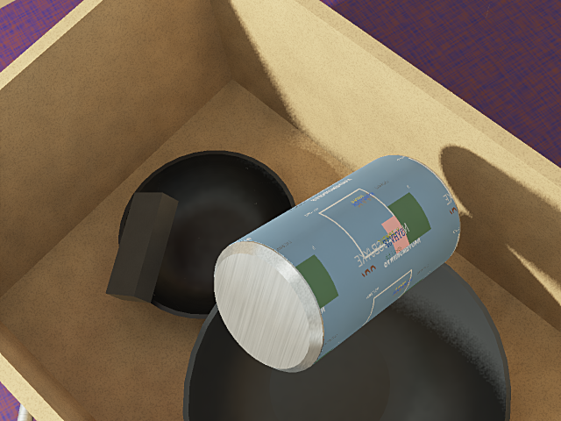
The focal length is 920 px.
Q: Work out how far the can at column 335, row 261 is from the block at column 142, row 247. (Unit: cm) Format: JSON
A: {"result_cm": 21.1}
Q: the depth at the can at column 335, row 261 (cm)? Format: JSON
A: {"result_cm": 40.8}
Q: depth of the block at column 142, row 247 relative to the point at column 375, row 275, how much more
(Unit: cm) Format: JSON
A: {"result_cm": 16.4}
Q: Okay, the point at column 243, row 151 versus the point at column 444, row 353: which one's closer to the camera? Format: JSON
A: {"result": "point at column 444, row 353"}
Q: What is the distance between the camera and the point at column 116, row 69 (cm)? Format: JSON
A: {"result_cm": 57.8}
Q: Is distance camera to the point at column 89, row 323 smaller than 30 centimetres? Format: JSON
A: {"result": false}
